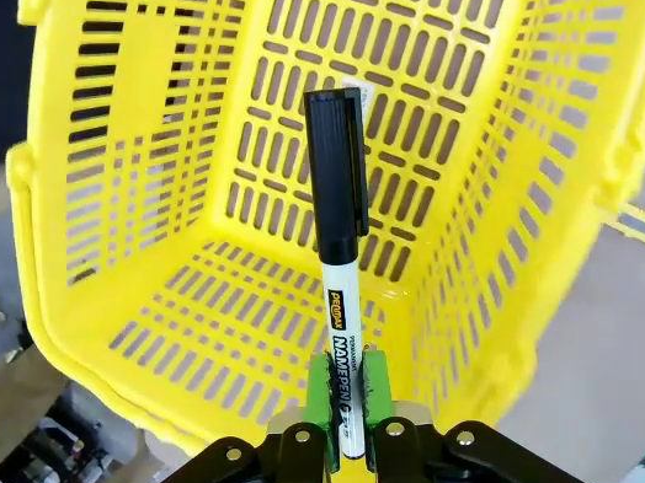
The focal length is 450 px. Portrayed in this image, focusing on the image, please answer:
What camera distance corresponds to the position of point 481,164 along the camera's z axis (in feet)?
0.902

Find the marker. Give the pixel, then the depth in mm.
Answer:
(340, 266), 125 mm

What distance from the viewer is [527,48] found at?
0.744 feet

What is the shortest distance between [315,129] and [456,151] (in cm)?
22.6

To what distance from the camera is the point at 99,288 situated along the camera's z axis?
27.2 cm

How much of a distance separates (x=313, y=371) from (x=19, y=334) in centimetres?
263.5

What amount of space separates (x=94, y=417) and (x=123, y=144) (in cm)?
246.4

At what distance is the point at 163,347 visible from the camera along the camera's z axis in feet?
0.906

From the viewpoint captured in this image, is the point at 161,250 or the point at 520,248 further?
the point at 161,250

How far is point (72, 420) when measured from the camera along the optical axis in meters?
2.246

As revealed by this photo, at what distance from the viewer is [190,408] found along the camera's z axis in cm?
24.5

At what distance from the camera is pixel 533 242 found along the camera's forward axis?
166mm

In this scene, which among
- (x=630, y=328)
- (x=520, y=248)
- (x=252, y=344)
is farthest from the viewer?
(x=630, y=328)

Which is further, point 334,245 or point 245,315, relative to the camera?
point 245,315

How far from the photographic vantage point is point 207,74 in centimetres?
29.6

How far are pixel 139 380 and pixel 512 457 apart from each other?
0.231m

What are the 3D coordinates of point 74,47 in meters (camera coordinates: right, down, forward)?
(-0.124, -0.098, 0.184)

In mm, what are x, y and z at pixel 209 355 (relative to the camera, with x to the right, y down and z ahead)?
(-74, 75, 281)
